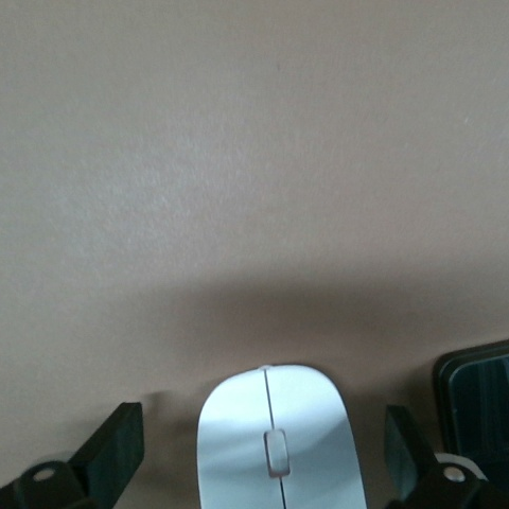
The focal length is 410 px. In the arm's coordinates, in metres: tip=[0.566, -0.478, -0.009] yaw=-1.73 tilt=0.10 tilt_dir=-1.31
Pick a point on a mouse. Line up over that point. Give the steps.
Mouse: pixel (278, 446)
Where the gripper would land: (264, 414)
Error right in the picture ≈ 0.004 m
Error up in the picture ≈ -0.008 m
Picture right, in the arm's axes = (cos(yaw), sin(yaw)) = (cos(-1.73), sin(-1.73)) = (-0.159, -0.987)
Picture up, in the arm's axes = (-sin(yaw), cos(yaw)) = (0.987, -0.159)
Move = error right × picture right + error up × picture up = 0.004 × (-0.159, -0.987) + (-0.008) × (0.987, -0.159) = (-0.009, -0.003) m
Target = tip + move = (0.566, -0.478) + (-0.009, -0.003) = (0.557, -0.481) m
Length of the move = √((-0.009)² + (-0.003)²) = 0.009 m
Lined up already (within 0.02 m)? 0.009 < 0.02, so yes
